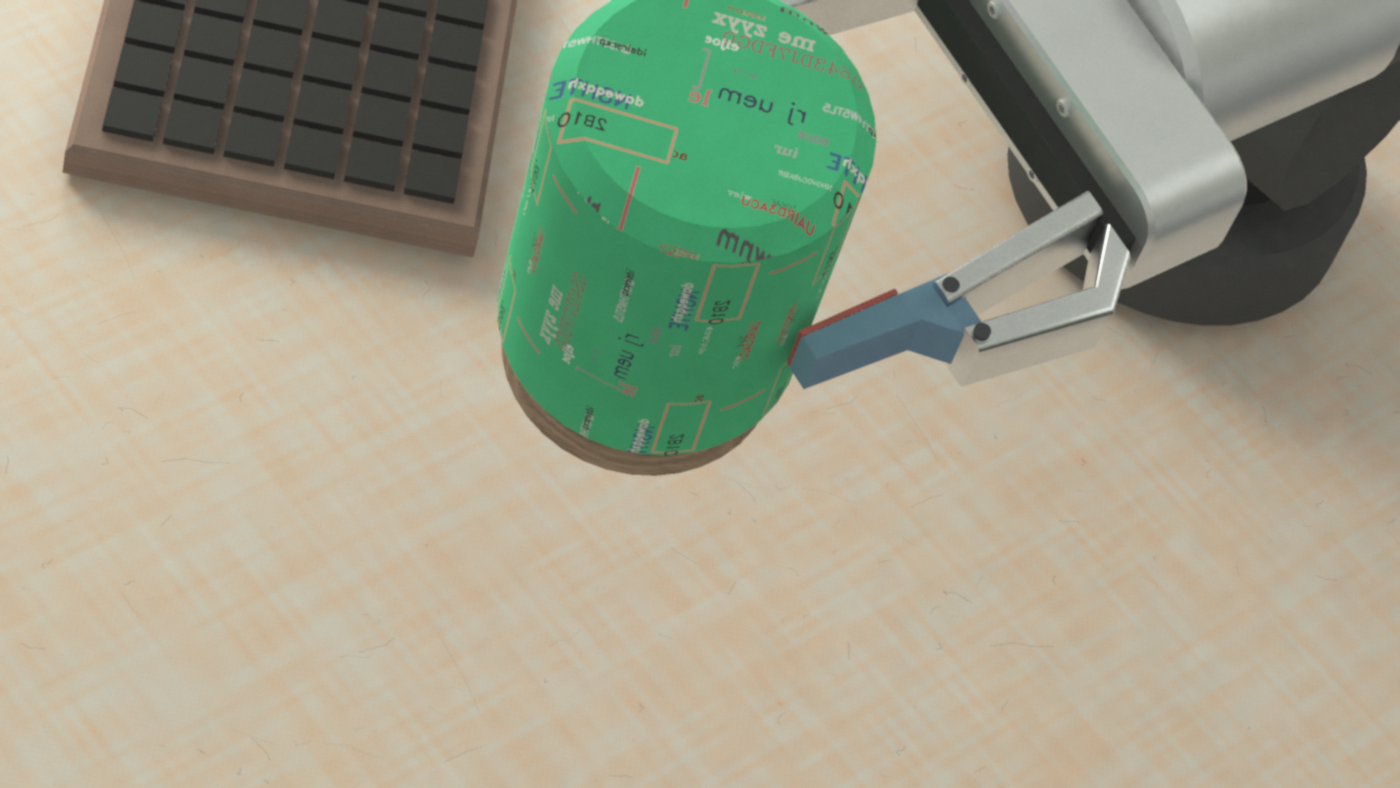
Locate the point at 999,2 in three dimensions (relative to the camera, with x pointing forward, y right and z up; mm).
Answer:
(1003, 79, 103)

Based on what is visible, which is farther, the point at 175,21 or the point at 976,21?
the point at 175,21

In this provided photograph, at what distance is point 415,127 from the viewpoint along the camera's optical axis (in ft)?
3.95

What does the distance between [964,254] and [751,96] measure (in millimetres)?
328

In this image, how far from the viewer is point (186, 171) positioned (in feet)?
3.85

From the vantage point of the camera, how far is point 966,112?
1.28m

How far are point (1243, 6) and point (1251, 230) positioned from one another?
0.23 meters

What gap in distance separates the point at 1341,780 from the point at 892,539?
153mm

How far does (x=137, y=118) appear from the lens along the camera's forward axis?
1.18 metres

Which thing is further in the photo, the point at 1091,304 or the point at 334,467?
the point at 334,467

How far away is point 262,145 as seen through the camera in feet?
3.88

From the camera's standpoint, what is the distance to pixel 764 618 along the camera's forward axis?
113.5 cm

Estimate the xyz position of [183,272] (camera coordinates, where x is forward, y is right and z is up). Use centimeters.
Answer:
(116.7, -15.9, 3.7)

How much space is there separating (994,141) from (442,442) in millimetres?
238

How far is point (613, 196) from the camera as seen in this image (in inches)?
35.60

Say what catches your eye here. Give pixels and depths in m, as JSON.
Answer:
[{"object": "jar", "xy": [678, 226], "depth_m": 0.902}]

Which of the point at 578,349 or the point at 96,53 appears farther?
the point at 96,53

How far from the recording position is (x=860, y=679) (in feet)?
3.71
